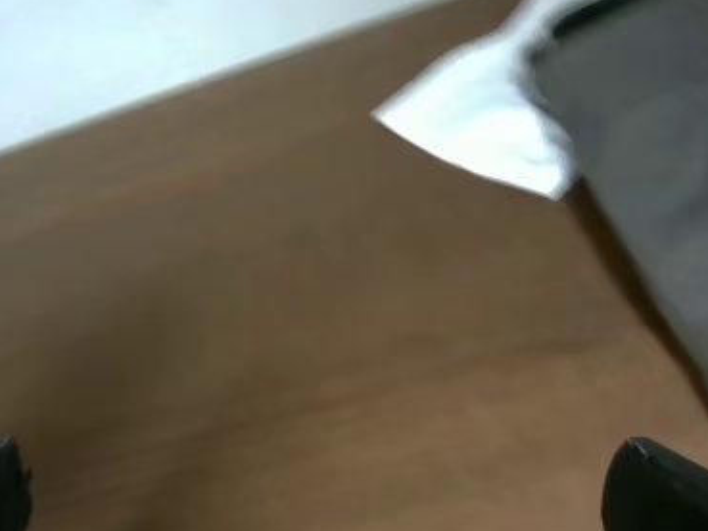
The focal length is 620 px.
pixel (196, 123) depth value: 611 mm
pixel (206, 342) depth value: 443 mm
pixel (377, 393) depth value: 391 mm
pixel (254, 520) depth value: 358 mm
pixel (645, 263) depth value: 378 mm
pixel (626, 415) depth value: 352 mm
